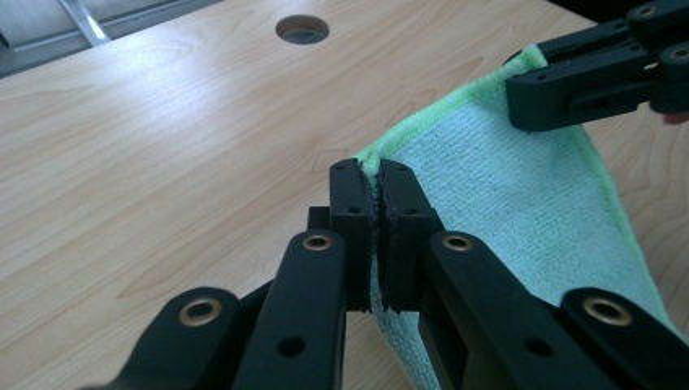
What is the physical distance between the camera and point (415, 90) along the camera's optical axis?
0.28 meters

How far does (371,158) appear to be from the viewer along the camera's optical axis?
11.0 cm

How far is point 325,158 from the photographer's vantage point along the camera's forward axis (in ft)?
0.78

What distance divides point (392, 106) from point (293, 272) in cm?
22.6

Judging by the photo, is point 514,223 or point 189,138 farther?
point 189,138

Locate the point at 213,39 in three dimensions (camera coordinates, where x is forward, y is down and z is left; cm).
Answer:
(30.4, -13.5, 11.3)

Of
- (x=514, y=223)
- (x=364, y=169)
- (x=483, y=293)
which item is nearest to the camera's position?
(x=483, y=293)

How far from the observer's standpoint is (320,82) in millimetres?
282

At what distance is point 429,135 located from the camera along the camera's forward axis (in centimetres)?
11.8

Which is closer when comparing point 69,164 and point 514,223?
point 514,223

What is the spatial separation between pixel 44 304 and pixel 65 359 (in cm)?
3.2

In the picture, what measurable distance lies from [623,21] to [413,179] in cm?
11.2

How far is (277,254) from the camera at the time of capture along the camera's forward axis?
7.73 inches

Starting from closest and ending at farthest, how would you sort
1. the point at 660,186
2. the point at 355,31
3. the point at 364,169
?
1. the point at 364,169
2. the point at 660,186
3. the point at 355,31

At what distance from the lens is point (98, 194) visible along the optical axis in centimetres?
20.9

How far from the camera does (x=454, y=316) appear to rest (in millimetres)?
61

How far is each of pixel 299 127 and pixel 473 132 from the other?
15.0 centimetres

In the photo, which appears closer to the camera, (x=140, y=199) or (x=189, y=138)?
(x=140, y=199)

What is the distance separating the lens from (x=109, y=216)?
7.94 inches

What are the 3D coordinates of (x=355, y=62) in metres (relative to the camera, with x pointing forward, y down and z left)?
(0.299, -0.113, -0.009)

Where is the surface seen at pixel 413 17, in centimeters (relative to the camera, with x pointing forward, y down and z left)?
(34.7, -17.6, -6.8)

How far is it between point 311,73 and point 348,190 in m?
0.22

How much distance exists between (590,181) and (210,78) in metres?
0.26
